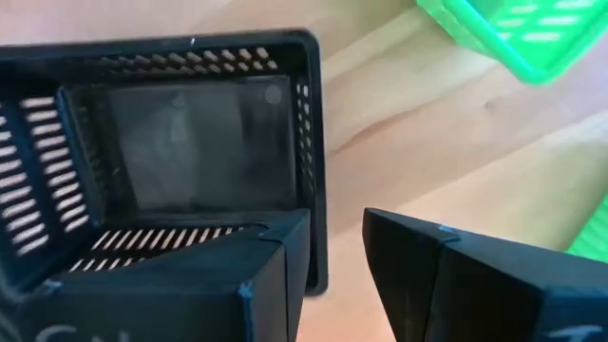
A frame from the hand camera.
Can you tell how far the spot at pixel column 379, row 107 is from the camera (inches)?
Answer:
6.6 inches
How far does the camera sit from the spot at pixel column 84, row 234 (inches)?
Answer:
7.0 inches
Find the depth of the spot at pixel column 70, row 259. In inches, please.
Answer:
6.5 inches
